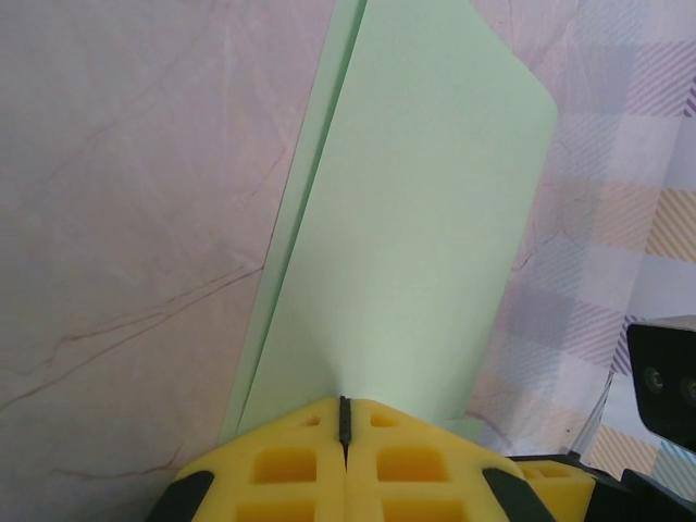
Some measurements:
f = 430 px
Between the spot at (384, 109) and the paper located at (424, 218), which is at greater depth?
Answer: The paper located at (424, 218) sits farther back.
What's the camera's distance to the spot at (213, 452)?
Answer: 2.7 inches from the camera.
Tell me how far into the scene the spot at (532, 112) sits, measured from the camera.
Answer: I'd say 5.5 inches.
